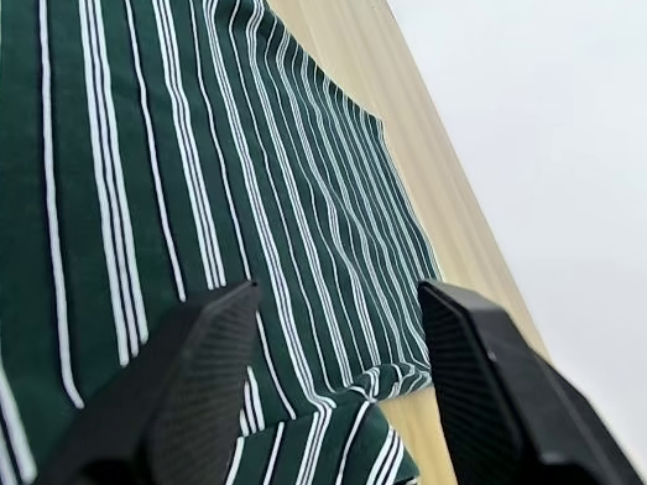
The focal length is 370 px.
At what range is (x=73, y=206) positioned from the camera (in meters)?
0.134

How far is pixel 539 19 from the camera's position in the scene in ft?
2.221

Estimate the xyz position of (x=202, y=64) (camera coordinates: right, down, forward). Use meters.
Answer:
(-0.077, -0.112, 0.241)

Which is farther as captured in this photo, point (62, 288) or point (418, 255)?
point (418, 255)

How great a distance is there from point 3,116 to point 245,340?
0.394ft

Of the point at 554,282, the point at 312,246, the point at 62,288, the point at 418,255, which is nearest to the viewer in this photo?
the point at 62,288

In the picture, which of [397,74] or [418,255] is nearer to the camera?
[418,255]

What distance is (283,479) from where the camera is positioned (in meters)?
0.147

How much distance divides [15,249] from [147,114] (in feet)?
0.316

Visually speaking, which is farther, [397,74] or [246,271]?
[397,74]

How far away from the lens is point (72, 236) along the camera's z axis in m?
0.129

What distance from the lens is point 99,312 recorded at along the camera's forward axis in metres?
0.125

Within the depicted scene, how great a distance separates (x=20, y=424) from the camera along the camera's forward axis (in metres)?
0.094

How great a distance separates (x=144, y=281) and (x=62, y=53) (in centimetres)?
10.5

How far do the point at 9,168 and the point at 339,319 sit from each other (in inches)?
7.20

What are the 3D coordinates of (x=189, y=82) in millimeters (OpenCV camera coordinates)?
(-79, -94, 223)

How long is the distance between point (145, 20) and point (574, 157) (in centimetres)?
65.1

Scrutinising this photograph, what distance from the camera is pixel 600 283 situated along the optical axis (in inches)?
23.22

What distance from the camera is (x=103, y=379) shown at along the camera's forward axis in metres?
0.116

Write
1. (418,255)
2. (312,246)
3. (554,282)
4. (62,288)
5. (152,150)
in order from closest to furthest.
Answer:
(62,288)
(152,150)
(312,246)
(418,255)
(554,282)

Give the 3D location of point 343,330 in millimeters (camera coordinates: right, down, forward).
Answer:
(13, 57, 238)

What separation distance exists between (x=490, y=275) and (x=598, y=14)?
1.492 feet

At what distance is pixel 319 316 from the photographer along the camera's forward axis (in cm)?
22.8
